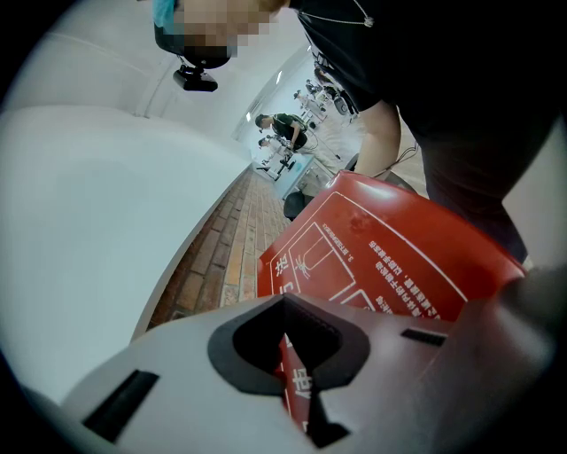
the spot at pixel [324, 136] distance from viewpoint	297.3 centimeters
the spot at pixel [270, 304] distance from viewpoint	8.5 centimeters
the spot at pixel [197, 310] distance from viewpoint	27.1 centimeters
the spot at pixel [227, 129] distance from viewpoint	251.8 centimeters
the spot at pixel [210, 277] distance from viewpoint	37.3 centimeters
